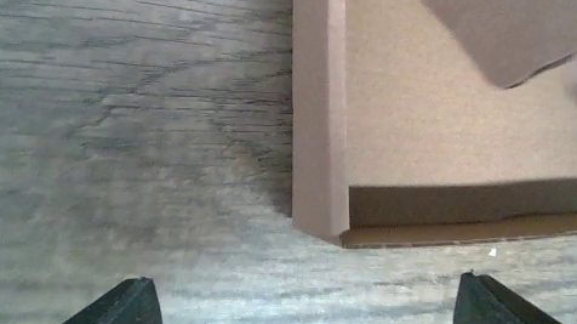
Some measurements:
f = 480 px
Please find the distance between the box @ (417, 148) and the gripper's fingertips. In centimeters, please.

10.3 cm

